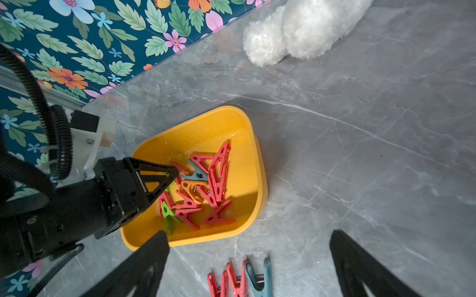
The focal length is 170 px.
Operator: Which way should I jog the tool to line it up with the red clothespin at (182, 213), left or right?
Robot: I'd say left.
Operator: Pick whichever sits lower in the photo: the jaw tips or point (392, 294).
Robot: Point (392, 294) is lower in the photo.
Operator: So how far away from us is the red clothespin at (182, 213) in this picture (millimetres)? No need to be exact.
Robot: That's 290 millimetres.
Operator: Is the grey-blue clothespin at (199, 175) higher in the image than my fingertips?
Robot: Yes.
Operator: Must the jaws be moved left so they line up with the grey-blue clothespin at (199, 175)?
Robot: Yes
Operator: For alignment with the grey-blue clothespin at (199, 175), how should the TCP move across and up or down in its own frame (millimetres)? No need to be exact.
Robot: Move the gripper 82 millimetres left and 90 millimetres down.
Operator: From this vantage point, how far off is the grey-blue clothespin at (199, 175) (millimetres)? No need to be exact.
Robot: Somewhere near 295 millimetres.
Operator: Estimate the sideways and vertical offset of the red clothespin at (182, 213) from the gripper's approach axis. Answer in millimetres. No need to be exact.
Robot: Aligning the claw with the red clothespin at (182, 213) in the tool frame takes 110 millimetres left and 142 millimetres down.
